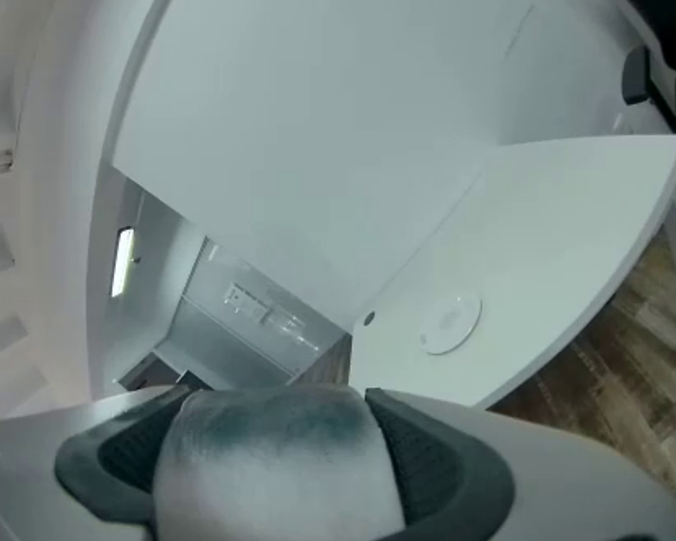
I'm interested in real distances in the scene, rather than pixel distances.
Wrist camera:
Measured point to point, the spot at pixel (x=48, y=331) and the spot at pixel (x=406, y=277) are 363.8 cm apart.
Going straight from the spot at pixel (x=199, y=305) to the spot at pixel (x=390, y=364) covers 405.5 cm.
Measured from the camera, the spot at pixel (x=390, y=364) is 59.6 cm away.
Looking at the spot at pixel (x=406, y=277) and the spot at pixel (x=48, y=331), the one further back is the spot at pixel (x=48, y=331).
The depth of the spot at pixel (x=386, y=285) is 94.3 cm.
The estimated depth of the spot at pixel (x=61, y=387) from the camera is 218.7 cm.
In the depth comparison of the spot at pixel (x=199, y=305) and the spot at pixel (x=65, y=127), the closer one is the spot at pixel (x=65, y=127).
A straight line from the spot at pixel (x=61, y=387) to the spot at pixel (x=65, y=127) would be 443.7 cm long.
